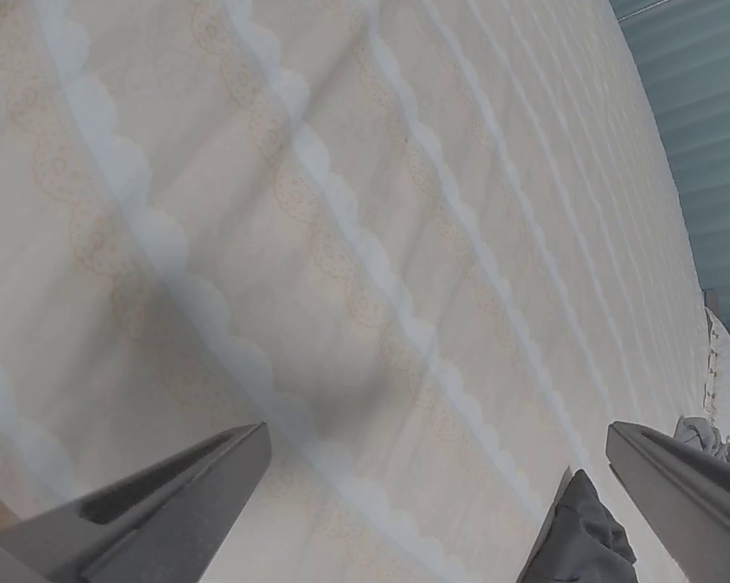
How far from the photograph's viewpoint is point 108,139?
11.1 cm

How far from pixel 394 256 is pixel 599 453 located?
325 millimetres

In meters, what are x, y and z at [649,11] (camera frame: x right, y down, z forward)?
(0.994, -1.015, 0.843)

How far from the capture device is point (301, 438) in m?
0.15

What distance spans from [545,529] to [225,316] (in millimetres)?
290

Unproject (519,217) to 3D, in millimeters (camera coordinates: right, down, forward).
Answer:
(117, -56, 260)

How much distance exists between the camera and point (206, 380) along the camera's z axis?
5.13 inches

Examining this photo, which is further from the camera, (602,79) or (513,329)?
(602,79)

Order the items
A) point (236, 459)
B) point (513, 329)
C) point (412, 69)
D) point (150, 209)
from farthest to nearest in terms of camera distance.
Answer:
point (513, 329) → point (412, 69) → point (150, 209) → point (236, 459)

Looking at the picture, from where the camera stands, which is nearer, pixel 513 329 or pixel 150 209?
pixel 150 209

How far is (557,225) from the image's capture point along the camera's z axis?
0.30 m

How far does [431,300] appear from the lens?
198 millimetres

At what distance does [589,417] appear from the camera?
310 millimetres

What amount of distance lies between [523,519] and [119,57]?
1.142 feet

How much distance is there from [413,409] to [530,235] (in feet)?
0.55

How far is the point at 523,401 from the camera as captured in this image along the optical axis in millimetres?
243

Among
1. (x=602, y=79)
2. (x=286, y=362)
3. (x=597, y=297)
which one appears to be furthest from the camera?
(x=602, y=79)

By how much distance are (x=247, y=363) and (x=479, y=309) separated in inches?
5.61

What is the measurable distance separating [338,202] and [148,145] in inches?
3.27

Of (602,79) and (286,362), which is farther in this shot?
(602,79)

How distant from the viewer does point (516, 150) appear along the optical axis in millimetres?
267

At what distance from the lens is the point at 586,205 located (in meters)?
0.35

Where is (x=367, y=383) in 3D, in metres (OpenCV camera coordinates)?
(0.001, 0.043, 0.171)
